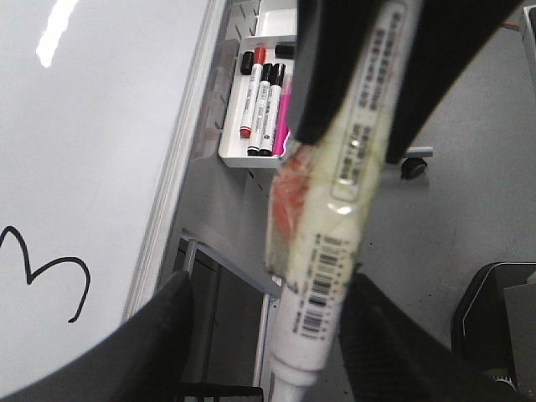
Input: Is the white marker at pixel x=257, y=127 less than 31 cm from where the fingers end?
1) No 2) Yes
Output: 1
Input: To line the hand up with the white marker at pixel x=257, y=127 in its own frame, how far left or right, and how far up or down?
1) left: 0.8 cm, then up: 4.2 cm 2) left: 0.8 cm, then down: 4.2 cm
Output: 2
